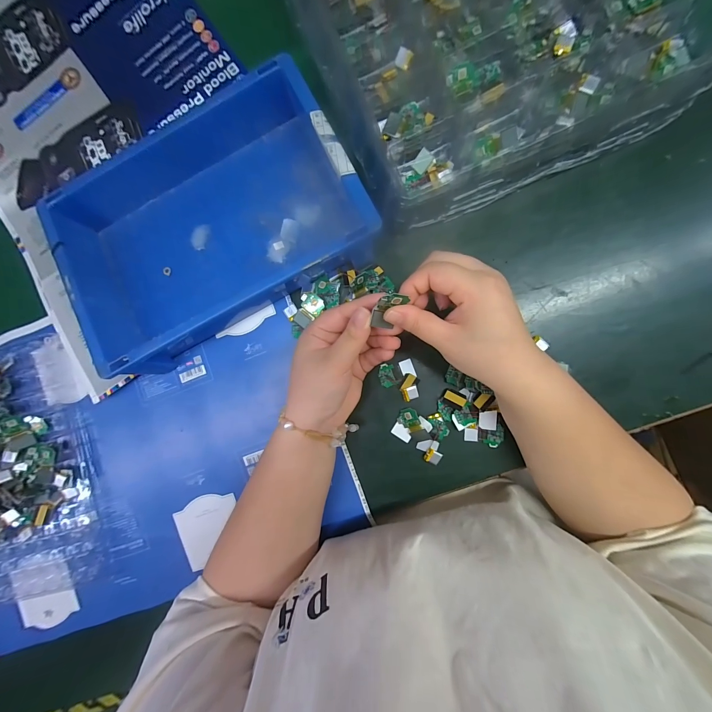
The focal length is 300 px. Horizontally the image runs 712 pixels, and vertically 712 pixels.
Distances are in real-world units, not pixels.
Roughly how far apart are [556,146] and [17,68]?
68.6 centimetres

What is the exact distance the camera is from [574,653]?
15.7 centimetres

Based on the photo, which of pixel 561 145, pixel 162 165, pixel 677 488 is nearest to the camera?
pixel 677 488

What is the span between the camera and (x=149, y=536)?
35.4 centimetres

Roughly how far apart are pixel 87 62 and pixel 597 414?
2.375 feet

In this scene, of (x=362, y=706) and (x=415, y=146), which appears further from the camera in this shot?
(x=415, y=146)

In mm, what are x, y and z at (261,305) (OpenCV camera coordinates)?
(-108, -57, 341)

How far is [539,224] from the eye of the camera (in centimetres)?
32.0

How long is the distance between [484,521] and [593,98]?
0.386m

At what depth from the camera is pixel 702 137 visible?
30.8 centimetres

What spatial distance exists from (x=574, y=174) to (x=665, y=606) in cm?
37.1

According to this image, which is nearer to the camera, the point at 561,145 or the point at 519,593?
the point at 519,593

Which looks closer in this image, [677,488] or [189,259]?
[677,488]

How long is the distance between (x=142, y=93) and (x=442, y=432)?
56.4 cm

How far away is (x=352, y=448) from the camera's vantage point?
333 millimetres

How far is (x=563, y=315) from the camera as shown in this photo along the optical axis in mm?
315

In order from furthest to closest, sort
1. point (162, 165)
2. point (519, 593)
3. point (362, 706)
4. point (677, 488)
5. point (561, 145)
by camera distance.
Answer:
point (162, 165)
point (561, 145)
point (677, 488)
point (519, 593)
point (362, 706)

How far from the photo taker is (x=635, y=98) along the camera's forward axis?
10.59 inches

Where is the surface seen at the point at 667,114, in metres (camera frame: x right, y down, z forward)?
(0.294, -0.228, 0.283)

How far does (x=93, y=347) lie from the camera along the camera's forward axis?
29.2 cm

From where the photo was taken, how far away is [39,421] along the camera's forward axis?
14.17 inches

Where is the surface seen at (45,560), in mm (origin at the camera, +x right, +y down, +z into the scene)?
(-366, 241, 354)

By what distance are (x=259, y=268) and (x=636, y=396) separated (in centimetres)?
41.7
